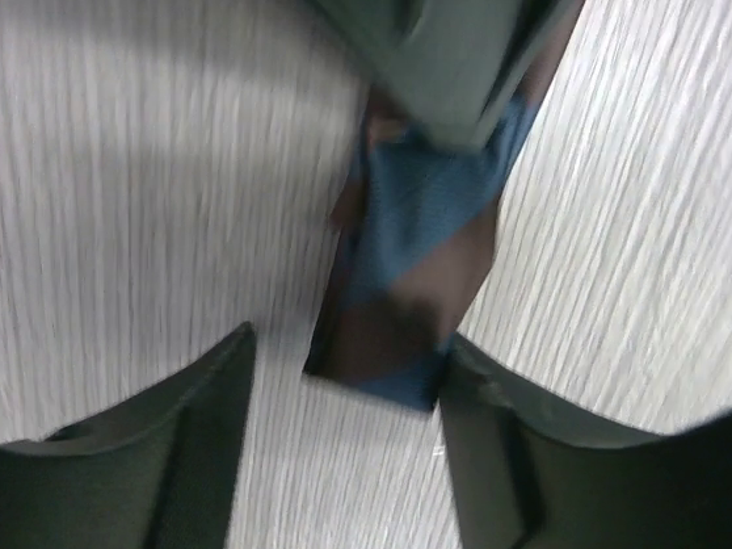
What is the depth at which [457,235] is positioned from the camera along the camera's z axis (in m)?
0.116

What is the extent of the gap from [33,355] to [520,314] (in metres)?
0.146

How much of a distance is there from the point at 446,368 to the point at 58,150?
4.48 inches

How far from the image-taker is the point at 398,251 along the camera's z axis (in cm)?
11.6

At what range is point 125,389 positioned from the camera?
0.158m

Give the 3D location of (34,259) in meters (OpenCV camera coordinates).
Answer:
(-0.092, -0.004, 0.141)

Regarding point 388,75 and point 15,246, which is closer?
point 388,75

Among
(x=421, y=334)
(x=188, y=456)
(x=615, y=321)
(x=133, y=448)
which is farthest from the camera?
(x=615, y=321)

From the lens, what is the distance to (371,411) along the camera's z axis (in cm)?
16.6

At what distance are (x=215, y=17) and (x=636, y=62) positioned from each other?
103 mm

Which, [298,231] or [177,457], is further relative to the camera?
[298,231]

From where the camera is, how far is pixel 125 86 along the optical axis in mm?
124

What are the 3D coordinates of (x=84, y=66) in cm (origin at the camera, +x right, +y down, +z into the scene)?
(-6.8, -5.0, 12.2)

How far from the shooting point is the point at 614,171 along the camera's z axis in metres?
0.138

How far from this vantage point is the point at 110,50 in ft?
0.397

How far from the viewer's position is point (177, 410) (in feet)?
0.276

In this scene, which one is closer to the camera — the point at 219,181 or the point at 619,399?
the point at 219,181

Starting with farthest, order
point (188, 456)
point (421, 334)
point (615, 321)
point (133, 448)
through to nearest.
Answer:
point (615, 321) > point (421, 334) > point (188, 456) > point (133, 448)

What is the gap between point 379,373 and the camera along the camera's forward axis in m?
0.125

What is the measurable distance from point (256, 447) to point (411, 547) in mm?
72

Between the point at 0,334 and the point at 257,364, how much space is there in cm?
7.6

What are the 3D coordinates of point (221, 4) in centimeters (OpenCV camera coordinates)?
(-3.4, -6.3, 11.8)

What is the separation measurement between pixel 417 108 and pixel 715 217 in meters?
0.096
